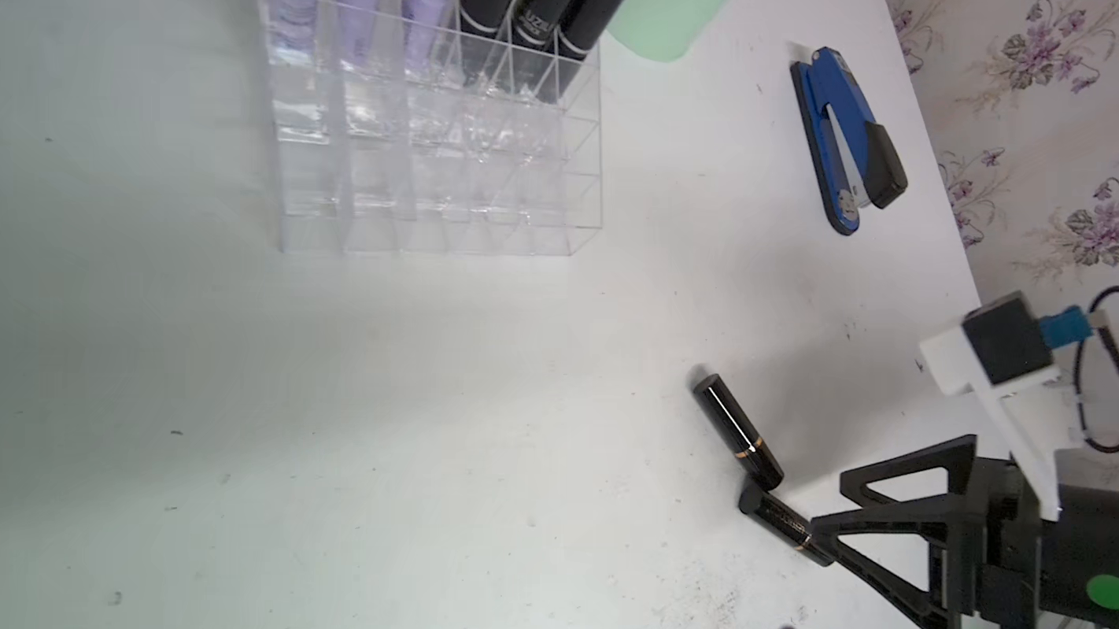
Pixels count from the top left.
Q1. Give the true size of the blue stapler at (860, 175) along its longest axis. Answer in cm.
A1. around 13.6 cm

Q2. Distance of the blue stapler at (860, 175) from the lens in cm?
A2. around 45.5 cm

